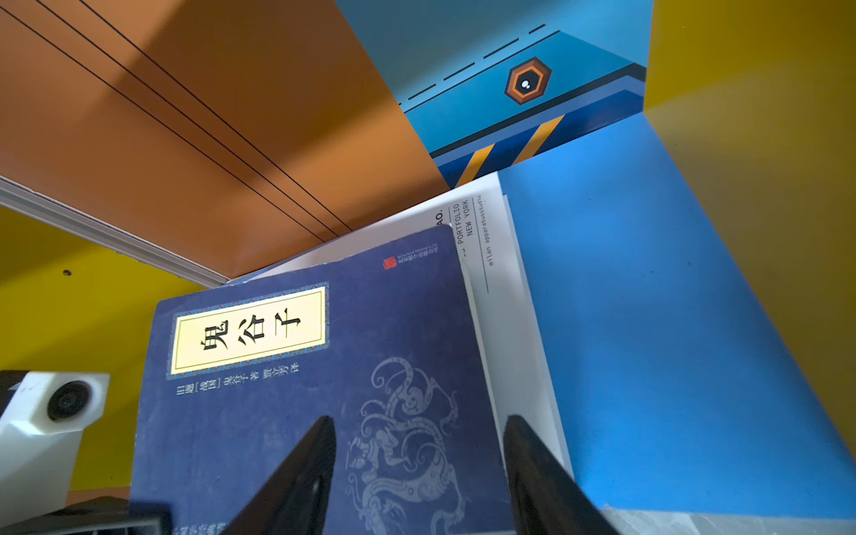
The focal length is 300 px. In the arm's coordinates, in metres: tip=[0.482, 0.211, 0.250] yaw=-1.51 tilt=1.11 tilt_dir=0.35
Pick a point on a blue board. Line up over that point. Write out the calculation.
Blue board: at (700, 428)
Where the gripper would land: (468, 439)
Offset right in the picture: about 0.086 m
Offset up in the picture: about 0.003 m
Picture right, in the arm's axes = (cos(yaw), sin(yaw)) = (cos(-1.51), sin(-1.51)) = (0.061, -0.998)
Picture up, in the arm's axes = (-sin(yaw), cos(yaw)) = (0.998, 0.061)
Move = offset right * picture right + offset up * picture up = 0.086 * (0.061, -0.998) + 0.003 * (0.998, 0.061) = (0.008, -0.086) m
New position = tip + move = (0.482, 0.211) + (0.008, -0.086) = (0.490, 0.125) m
Distance to move = sqrt(0.008^2 + (-0.086)^2) = 0.086 m
Lined up already (within 0.02 m)? 0.086 >= 0.02, so no
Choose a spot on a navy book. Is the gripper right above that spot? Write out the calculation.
Navy book: at (349, 339)
Where the gripper would land: (468, 439)
Offset right in the picture: about -0.051 m
Offset up in the picture: about 0.043 m
Picture right, in the arm's axes = (cos(yaw), sin(yaw)) = (cos(-1.51), sin(-1.51)) = (0.061, -0.998)
Picture up, in the arm's axes = (-sin(yaw), cos(yaw)) = (0.998, 0.061)
Move = offset right * picture right + offset up * picture up = -0.051 * (0.061, -0.998) + 0.043 * (0.998, 0.061) = (0.040, 0.054) m
New position = tip + move = (0.482, 0.211) + (0.040, 0.054) = (0.522, 0.265) m
Distance to move = sqrt(0.040^2 + 0.054^2) = 0.067 m
Lined up (within 0.02 m)? 0.067 >= 0.02, so no
